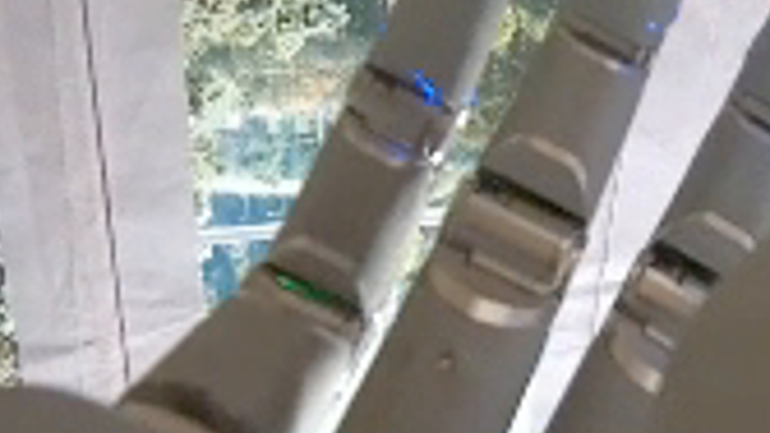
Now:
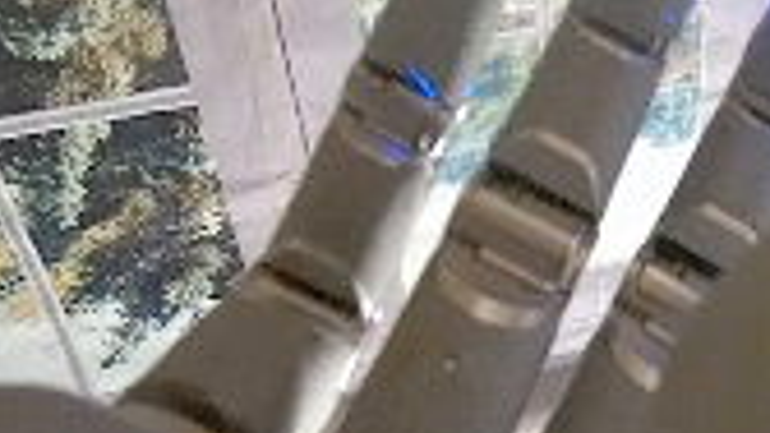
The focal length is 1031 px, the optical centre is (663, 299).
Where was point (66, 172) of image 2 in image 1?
out of view
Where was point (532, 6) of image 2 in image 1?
hidden
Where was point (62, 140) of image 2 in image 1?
out of view
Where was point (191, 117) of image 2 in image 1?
out of view
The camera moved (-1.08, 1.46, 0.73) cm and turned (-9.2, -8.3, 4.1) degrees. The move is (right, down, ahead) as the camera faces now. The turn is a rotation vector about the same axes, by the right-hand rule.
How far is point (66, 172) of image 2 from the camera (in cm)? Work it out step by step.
In image 1: out of view, so can't triangulate
Depth ~ 59.9 cm
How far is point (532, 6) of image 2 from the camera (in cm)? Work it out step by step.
In image 1: hidden, so can't triangulate
Depth ~ 65.2 cm
